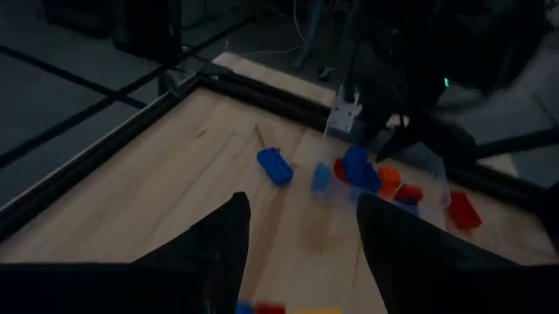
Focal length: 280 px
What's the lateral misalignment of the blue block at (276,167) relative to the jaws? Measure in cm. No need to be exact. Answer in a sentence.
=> Centering the tool tip on the blue block at (276,167) calls for a sideways translation of 2 cm left.
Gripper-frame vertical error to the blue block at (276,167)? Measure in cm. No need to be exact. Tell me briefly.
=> Go 11 cm down.
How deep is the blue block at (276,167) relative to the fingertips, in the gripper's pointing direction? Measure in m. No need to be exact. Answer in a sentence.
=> In the gripper's forward direction, the gap from the tips to the blue block at (276,167) measures 0.33 m.
